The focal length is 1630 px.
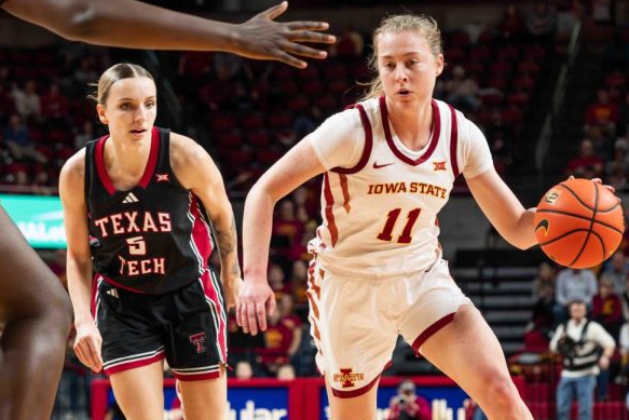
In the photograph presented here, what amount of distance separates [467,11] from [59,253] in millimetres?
9869

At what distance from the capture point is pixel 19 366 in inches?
160

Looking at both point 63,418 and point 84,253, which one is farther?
point 63,418

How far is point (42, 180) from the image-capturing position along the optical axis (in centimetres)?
2335

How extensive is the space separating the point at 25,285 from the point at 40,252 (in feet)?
57.6

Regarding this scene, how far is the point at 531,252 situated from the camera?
23.7 meters

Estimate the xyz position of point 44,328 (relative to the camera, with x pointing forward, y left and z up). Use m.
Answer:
(4.12, 0.69, -0.30)

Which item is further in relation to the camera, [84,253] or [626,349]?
[626,349]

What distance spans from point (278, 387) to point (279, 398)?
131 millimetres

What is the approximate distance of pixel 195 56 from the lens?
90.4ft

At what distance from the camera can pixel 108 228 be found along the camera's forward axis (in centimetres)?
654

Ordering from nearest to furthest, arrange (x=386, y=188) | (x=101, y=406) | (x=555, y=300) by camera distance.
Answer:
(x=386, y=188) → (x=101, y=406) → (x=555, y=300)

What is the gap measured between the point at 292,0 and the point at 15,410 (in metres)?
26.5

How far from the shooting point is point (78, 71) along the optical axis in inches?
1078

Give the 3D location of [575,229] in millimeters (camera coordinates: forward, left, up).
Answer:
(5993, -957, -71)

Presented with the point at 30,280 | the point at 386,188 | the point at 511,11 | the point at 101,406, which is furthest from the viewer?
the point at 511,11

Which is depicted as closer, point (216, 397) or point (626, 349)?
point (216, 397)

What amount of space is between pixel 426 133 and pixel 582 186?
63 cm

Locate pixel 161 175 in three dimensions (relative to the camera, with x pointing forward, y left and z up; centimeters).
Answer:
(663, 63, 14)

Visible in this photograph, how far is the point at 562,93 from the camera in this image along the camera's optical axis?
25.8 m

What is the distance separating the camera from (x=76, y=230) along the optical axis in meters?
6.42

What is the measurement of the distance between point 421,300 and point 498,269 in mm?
17481

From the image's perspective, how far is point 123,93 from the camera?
6337mm
